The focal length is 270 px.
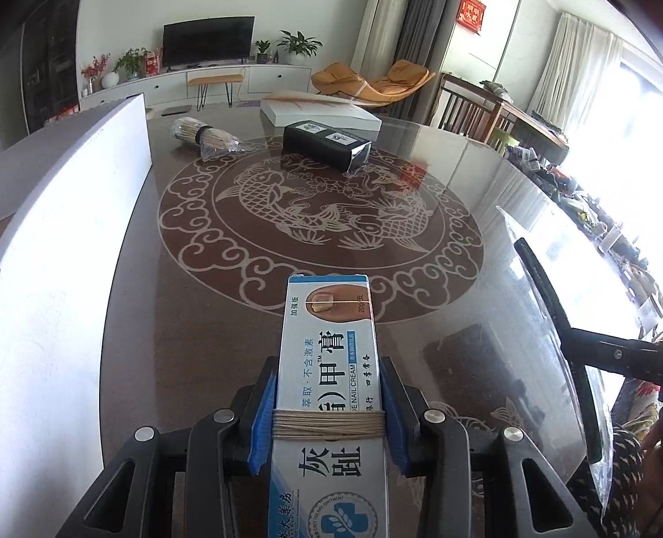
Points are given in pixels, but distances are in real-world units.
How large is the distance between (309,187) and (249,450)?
0.879ft

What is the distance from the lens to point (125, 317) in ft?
0.487

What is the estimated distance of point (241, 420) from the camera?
75mm

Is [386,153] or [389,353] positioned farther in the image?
[386,153]

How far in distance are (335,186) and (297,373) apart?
24.2 cm

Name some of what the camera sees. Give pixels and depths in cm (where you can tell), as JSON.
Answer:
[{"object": "tall white board", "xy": [66, 254]}, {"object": "black box", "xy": [326, 147], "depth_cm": 32.0}, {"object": "long blue-and-white nail cream box", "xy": [329, 356], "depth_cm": 11.2}, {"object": "dark table", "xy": [200, 325], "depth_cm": 15.9}, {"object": "flat white box", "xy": [320, 114], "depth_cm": 43.7}]

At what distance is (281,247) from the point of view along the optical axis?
0.219 metres

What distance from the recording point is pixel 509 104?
1512 mm

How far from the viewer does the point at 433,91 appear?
80.88 inches

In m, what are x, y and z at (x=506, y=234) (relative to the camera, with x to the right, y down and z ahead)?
(0.247, -0.055, 0.330)

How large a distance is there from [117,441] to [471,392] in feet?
0.757

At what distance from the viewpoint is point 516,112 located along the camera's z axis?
157.2cm

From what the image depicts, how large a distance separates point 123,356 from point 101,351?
2.0 cm

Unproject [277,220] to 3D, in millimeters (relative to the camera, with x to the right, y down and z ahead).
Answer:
(-49, -44, 242)

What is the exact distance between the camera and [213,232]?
0.217 meters

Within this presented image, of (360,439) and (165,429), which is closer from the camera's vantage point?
(360,439)

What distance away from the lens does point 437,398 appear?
0.154 metres

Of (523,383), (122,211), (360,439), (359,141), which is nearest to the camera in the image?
(360,439)
